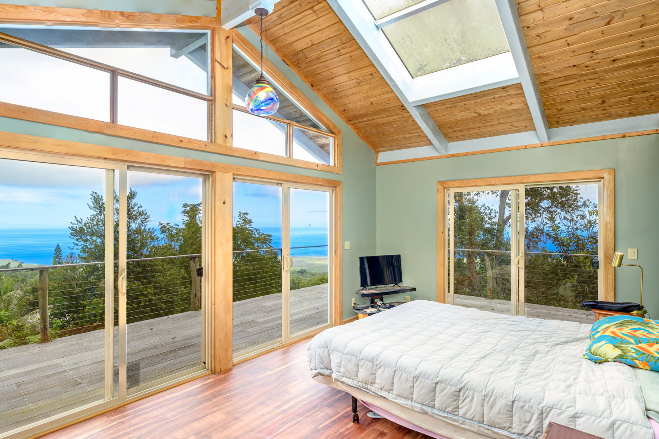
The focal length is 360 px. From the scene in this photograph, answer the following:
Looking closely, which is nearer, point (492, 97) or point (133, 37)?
point (133, 37)

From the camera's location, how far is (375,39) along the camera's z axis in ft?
11.7

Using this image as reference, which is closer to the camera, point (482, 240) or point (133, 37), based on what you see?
point (133, 37)

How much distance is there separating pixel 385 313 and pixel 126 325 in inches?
86.4

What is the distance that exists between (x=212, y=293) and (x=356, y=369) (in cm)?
155

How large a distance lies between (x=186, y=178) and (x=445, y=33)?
9.17 feet

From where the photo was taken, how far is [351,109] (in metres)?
4.61

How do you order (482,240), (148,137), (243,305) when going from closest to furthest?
(148,137), (243,305), (482,240)

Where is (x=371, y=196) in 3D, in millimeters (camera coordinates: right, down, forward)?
(609, -331, 5322)

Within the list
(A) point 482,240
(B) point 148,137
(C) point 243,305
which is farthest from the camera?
(A) point 482,240

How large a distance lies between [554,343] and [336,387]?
1.56 m

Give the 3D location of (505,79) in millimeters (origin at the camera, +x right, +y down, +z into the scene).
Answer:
(1643, -1321, 3468)

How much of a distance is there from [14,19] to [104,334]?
2199mm

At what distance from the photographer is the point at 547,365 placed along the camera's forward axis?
87.6 inches

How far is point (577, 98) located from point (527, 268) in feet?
6.20

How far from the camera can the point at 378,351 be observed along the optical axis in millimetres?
2426

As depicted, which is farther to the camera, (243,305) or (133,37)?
(243,305)

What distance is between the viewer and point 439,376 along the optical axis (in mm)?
2138

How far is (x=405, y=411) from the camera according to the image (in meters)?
2.29

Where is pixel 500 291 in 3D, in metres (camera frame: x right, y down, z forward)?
(2.08, 0.88, 4.50)

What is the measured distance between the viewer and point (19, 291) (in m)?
2.27

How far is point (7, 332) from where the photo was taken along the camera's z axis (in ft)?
7.32

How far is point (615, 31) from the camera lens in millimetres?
2860
